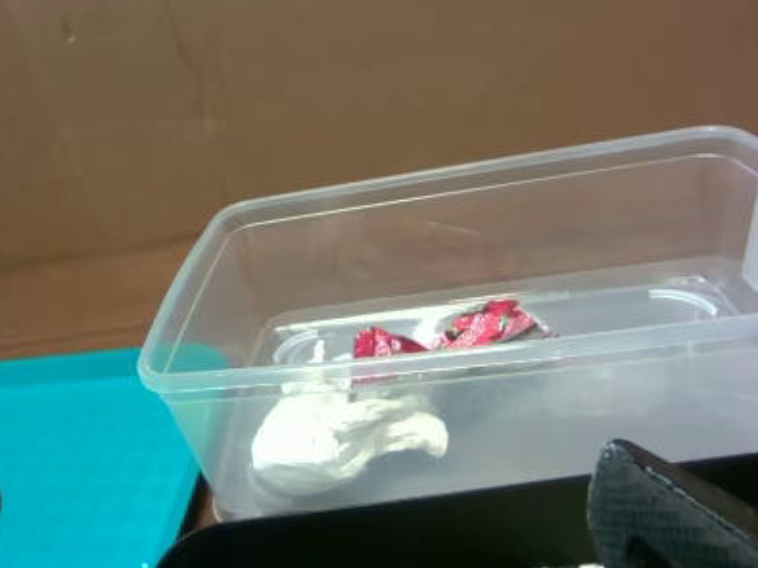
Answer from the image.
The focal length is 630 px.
The approach depth from the fingertips to the tray seen at column 93, row 459 is about 221 mm.
The lateral shift required before the jaws line up with the tray seen at column 93, row 459 is 124 mm left.
